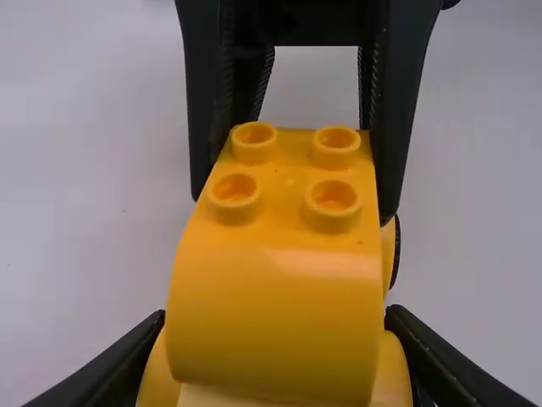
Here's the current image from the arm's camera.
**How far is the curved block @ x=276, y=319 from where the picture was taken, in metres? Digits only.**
0.054

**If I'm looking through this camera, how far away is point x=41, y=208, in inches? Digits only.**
5.7

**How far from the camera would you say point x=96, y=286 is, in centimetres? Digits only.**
11.8

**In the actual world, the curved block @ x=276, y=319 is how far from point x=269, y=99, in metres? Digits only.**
0.169

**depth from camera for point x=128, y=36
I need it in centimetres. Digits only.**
27.4

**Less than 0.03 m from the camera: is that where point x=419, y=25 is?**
no

